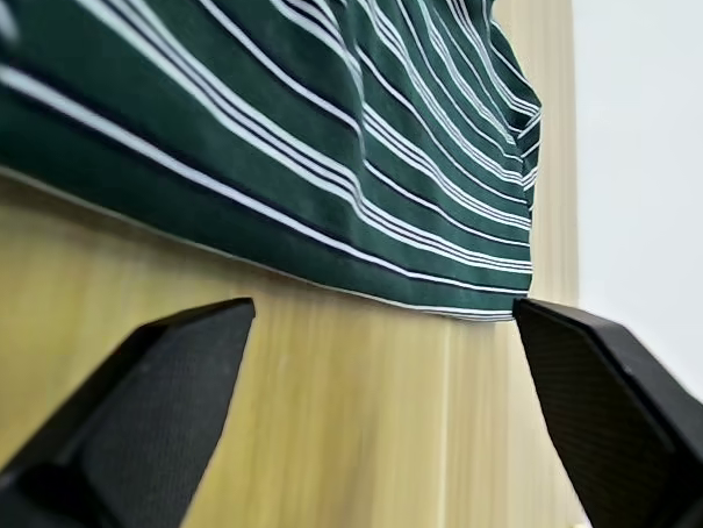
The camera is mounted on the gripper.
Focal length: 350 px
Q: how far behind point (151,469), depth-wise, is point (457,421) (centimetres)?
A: 17.3
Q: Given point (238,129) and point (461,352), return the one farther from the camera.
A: point (461,352)
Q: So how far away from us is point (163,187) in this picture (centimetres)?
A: 11.0
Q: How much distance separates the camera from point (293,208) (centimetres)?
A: 13.9
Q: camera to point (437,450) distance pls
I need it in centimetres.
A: 21.6
